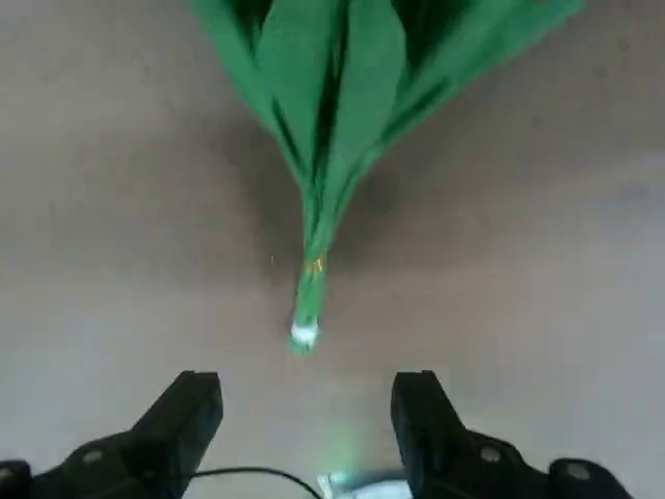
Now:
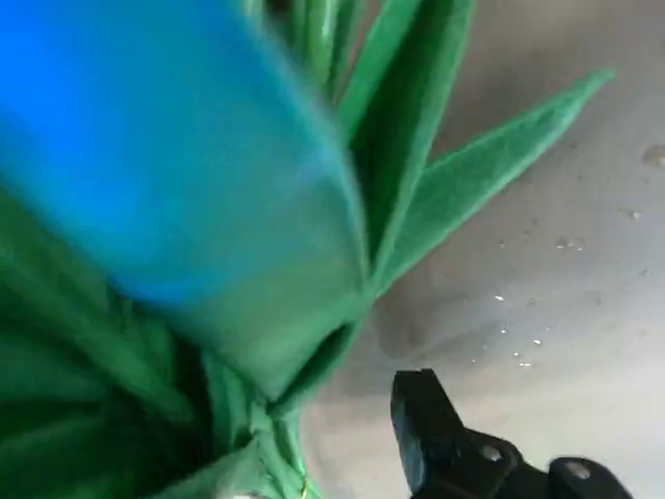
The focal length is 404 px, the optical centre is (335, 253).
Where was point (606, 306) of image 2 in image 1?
[547, 180]
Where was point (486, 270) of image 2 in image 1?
[489, 130]
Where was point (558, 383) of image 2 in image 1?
[502, 242]
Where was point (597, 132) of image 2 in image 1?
[578, 45]
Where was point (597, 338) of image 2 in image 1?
[535, 207]
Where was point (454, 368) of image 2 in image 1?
[442, 211]
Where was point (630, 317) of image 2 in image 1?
[558, 194]
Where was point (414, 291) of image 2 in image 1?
[441, 134]
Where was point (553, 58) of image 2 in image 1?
out of view
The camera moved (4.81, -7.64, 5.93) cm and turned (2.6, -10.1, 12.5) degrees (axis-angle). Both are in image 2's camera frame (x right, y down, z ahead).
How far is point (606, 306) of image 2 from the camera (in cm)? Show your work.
Same point in image 1: (547, 180)
Lens distortion: small
Corrected for the turn = (547, 180) rotated by (-2.6, 10.1, -12.5) degrees = (622, 135)
Parallax in y = 135 − 306 = -171 px
Pixels from centre = 135 − 253 = -118 px
Depth = (focal length × move down − pixels from centre × move ahead) / parallax = (404 × (-7.64) − (-118) × 5.93) / (-171) = (-3086.56 − (-699.74)) / (-171) = -2386.82 / (-171) = 14.0 cm
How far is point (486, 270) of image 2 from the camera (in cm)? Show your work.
Same point in image 1: (489, 130)
Lens distortion: small
Corrected for the turn = (489, 130) rotated by (-2.6, 10.1, -12.5) degrees = (542, 100)
Parallax in y = 100 − 270 = -170 px
Pixels from centre = 100 − 253 = -153 px
Depth = (focal length × move down − pixels from centre × move ahead) / parallax = (404 × (-7.64) − (-153) × 5.93) / (-170) = (-3086.56 − (-907.29)) / (-170) = -2179.27 / (-170) = 12.8 cm
